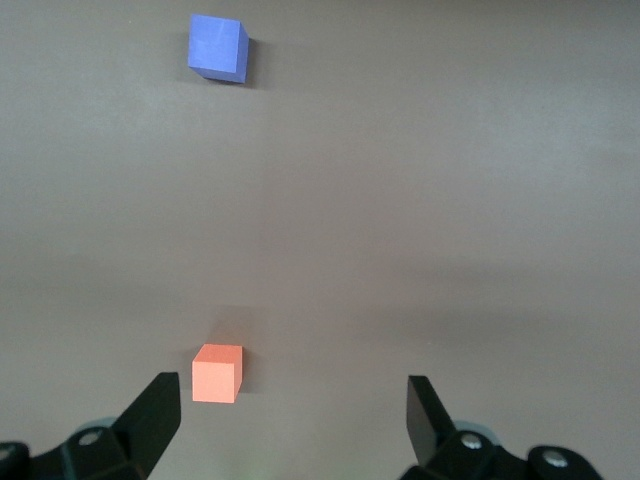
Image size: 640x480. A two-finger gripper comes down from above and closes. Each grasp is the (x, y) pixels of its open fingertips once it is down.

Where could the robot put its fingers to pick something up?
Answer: [[193, 355], [243, 386]]

